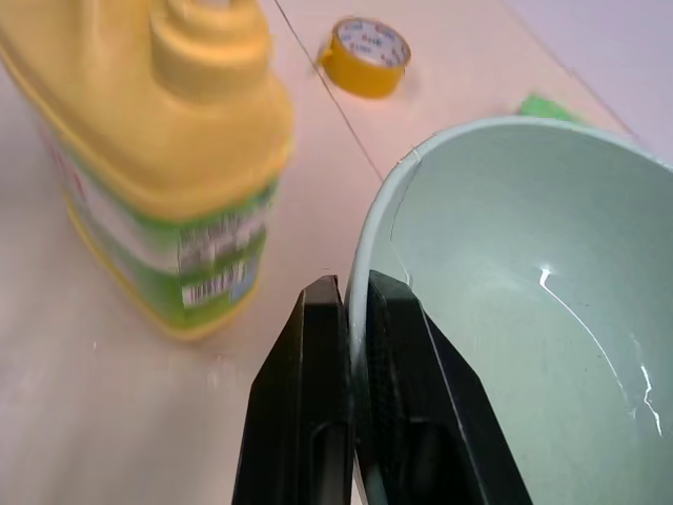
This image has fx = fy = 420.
| measured distance the point at <439, 155> to the point at <586, 268> (cm) | 8 |
| straight-line distance the point at <83, 452> to the point at <469, 370> (cm) | 20 |
| straight-line distance the point at <372, 289> to the point at <80, 108> (cm) | 9 |
| the point at <586, 268> camera range (cm) | 15 |
| the point at <83, 452> depth (cm) | 19 |
| more remote of the point at <80, 108> and the point at <469, 370> | point at <80, 108> |
| closest between the point at <126, 97> and the point at <372, 289> | point at <372, 289> |
| the point at <439, 155> camera distance (cm) | 11 |
